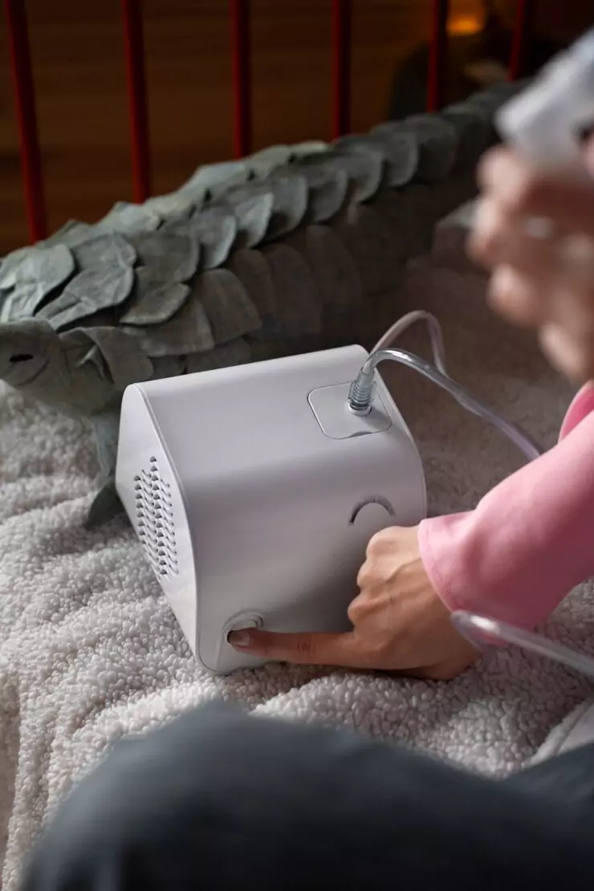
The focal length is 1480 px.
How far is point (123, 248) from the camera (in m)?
0.804
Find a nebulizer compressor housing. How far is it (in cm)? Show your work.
Pixel: (273, 486)
Edges: (159, 575), (440, 355)
Span in the image = √((440 - 159)² + (575 - 355)²) = 357 px
Physical span ≈ 17.0 cm
Distance = focal length × physical span / span in the image = 1480 × 17.0 / 357 = 70.5 cm
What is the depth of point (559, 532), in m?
0.638
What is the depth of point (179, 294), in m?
0.787
